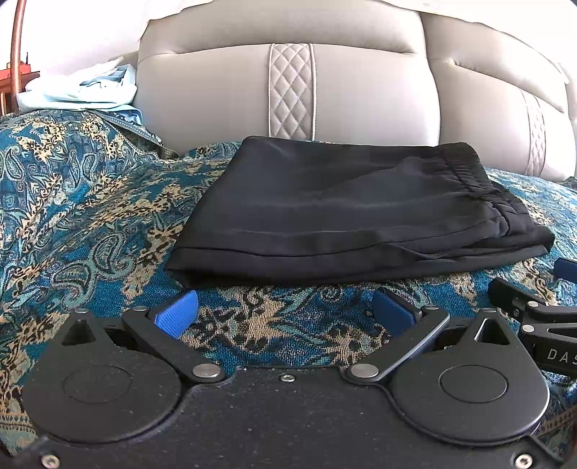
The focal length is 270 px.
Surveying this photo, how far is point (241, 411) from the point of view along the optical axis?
0.047 metres

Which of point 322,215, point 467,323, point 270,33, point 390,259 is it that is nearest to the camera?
point 467,323

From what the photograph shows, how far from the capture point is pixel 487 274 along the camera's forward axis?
163 mm

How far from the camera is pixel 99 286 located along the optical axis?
153 mm

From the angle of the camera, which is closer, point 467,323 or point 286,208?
point 467,323

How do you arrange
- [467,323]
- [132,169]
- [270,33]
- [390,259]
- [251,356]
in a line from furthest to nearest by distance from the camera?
[270,33], [132,169], [390,259], [251,356], [467,323]

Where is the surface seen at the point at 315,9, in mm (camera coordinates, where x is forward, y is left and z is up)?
(440, -55, 465)

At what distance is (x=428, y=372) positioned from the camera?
0.180 feet

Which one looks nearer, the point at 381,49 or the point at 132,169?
the point at 132,169

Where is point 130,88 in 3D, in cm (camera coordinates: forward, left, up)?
(46.8, 35.3, 30.6)

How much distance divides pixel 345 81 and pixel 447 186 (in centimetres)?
33.8

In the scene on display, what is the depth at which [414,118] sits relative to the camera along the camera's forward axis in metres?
0.485

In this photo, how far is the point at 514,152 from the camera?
0.483 metres

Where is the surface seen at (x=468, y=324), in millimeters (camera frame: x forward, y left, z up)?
(79, -65, -36)

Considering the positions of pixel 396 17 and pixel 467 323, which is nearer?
pixel 467 323

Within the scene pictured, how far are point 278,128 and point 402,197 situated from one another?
1.093 feet

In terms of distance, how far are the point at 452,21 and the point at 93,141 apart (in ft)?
2.764

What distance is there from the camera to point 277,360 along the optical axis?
0.382 ft

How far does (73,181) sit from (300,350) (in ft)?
1.227

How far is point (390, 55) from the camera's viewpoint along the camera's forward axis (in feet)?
1.539

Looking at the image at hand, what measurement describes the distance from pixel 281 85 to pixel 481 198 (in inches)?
15.81

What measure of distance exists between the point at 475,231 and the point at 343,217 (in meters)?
0.098

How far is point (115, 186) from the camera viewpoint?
1.173ft
